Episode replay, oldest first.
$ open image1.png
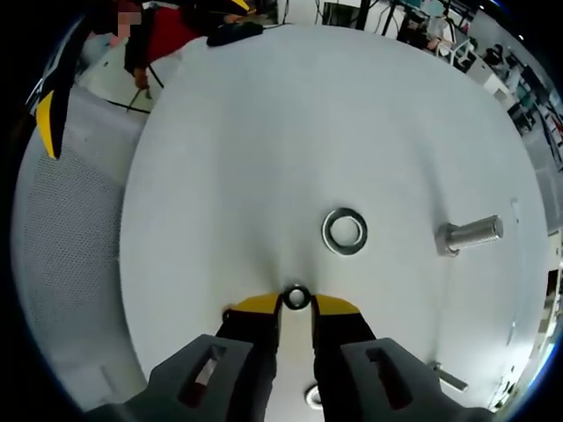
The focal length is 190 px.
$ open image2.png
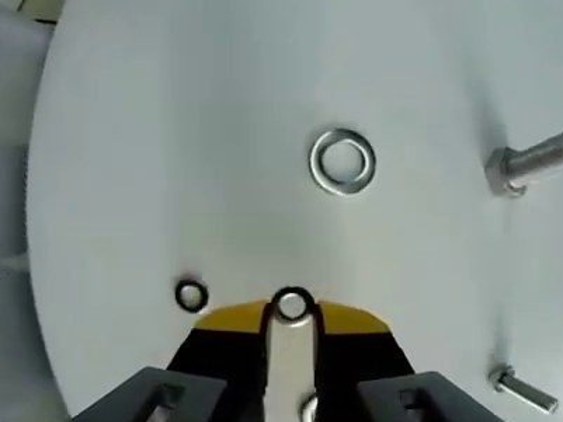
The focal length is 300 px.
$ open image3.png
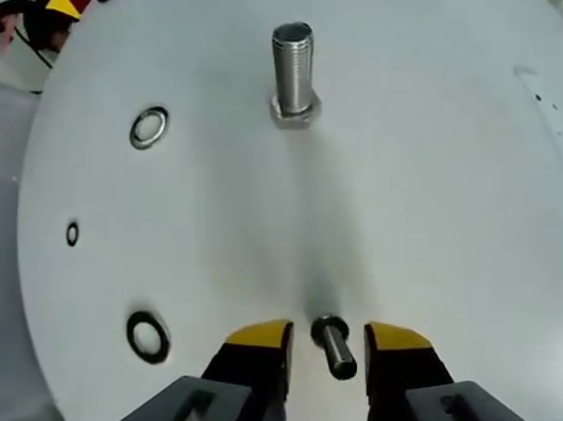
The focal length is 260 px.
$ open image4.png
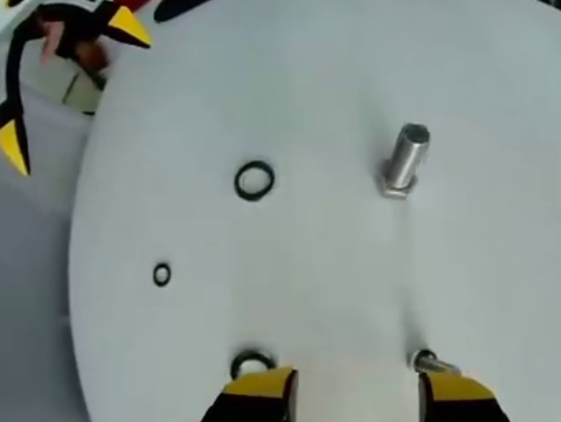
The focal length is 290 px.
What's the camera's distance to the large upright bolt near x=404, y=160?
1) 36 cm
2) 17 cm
2) 17 cm
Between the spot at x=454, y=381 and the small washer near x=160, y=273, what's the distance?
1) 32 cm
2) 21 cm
2) 21 cm
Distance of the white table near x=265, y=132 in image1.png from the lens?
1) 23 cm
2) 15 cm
2) 15 cm
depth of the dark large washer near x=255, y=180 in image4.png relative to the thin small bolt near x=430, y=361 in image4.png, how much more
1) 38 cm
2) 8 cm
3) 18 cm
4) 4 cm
2) 8 cm
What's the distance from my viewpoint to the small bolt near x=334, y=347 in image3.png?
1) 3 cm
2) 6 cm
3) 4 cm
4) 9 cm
4) 9 cm
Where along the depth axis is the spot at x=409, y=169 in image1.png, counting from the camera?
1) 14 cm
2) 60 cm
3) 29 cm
1) 14 cm
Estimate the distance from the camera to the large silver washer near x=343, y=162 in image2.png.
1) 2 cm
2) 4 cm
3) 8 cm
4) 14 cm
4) 14 cm
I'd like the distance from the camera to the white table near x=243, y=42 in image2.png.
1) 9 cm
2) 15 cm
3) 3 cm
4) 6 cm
2) 15 cm
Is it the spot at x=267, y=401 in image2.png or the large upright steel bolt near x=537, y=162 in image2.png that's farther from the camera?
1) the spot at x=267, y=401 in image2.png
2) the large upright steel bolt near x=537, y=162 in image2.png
1) the spot at x=267, y=401 in image2.png
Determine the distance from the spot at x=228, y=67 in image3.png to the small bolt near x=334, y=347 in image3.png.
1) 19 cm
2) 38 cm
1) 19 cm
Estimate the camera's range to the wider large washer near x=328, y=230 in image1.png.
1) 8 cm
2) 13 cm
2) 13 cm
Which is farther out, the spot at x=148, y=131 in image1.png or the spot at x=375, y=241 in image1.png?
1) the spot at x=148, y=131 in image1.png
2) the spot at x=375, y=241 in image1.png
1) the spot at x=148, y=131 in image1.png
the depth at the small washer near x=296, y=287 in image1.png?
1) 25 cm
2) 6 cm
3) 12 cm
3) 12 cm
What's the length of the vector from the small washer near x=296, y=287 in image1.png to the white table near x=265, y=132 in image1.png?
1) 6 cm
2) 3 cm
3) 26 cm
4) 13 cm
4) 13 cm
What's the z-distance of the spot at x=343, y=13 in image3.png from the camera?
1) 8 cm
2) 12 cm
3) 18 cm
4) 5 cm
3) 18 cm
